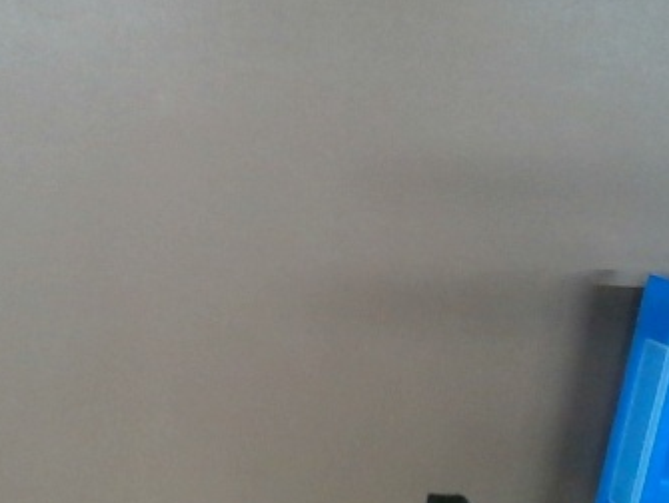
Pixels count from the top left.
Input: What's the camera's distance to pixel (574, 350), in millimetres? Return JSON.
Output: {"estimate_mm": 681}
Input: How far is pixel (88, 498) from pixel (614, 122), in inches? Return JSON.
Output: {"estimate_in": 21.7}
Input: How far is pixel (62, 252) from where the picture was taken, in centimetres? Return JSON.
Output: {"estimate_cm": 62.9}
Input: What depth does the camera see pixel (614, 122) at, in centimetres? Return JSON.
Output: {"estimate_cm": 63.9}
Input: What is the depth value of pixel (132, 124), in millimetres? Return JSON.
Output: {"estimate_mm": 610}
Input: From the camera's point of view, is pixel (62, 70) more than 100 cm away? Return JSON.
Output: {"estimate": false}
